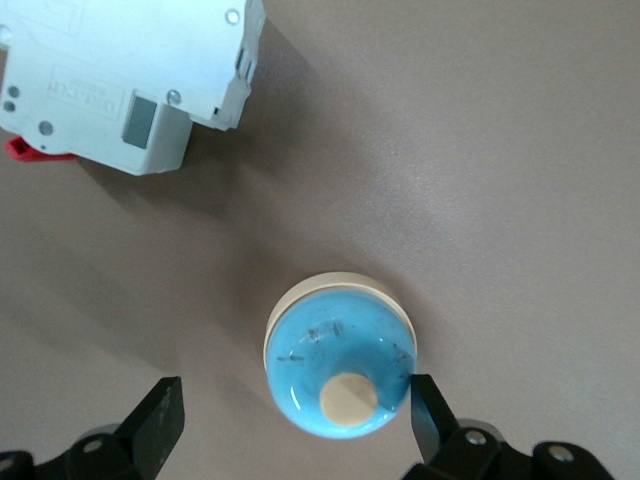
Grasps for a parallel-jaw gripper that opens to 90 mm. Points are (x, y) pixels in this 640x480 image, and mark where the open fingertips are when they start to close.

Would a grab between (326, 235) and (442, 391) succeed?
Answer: No

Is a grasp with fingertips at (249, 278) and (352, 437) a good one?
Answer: Yes

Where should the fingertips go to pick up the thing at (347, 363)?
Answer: [[241, 359], [435, 327]]

